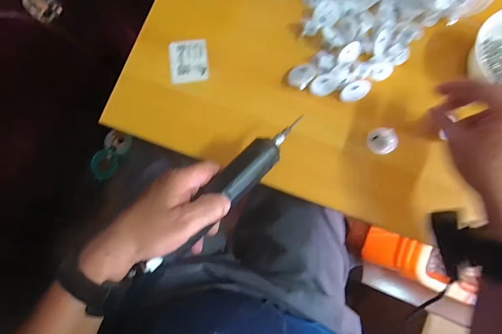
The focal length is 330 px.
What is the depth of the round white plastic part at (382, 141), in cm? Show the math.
Opposite edges: (365, 140), (398, 140)
True size ~ 4.1 cm
Size in the image = 398 - 365 = 33 px
Depth = focal length * true size / size in the image = 330 * 4.1 / 33 = 41.0 cm
